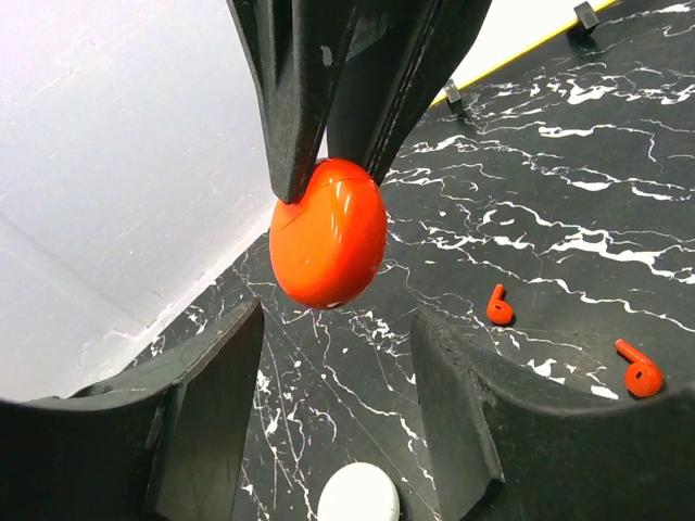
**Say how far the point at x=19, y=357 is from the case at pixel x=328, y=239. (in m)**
Approximately 0.580m

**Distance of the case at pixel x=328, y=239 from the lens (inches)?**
Approximately 4.8in

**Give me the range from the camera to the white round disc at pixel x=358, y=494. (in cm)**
Approximately 24.2cm

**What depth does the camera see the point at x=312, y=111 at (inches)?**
Approximately 4.8in

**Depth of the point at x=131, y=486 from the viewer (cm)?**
Approximately 6.3cm

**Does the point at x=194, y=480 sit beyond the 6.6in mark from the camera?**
No

